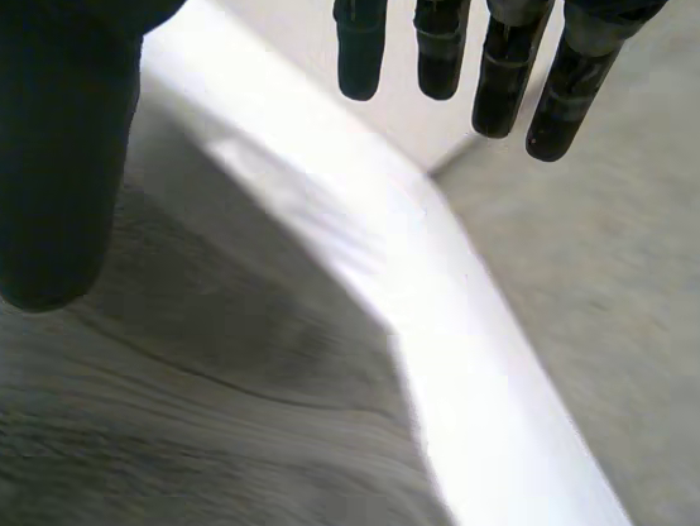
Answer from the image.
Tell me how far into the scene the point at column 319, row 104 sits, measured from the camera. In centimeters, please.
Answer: about 64.5 centimeters
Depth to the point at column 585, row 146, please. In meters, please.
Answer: about 0.725 meters
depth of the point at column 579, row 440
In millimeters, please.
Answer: about 575 millimeters
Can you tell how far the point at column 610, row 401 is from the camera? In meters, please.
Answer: about 0.587 meters
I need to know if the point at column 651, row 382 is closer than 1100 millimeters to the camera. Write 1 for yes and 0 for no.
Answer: 1
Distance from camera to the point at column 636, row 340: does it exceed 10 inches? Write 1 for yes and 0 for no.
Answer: 1
